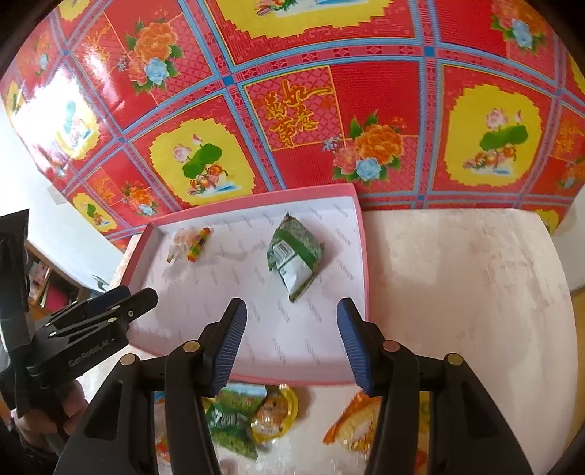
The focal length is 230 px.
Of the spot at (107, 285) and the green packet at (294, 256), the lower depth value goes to the green packet at (294, 256).
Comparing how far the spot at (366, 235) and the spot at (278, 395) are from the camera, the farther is the spot at (366, 235).
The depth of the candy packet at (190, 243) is twenty-four centimetres.
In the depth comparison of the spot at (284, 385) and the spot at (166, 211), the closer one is the spot at (284, 385).
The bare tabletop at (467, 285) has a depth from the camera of fourteen centimetres.
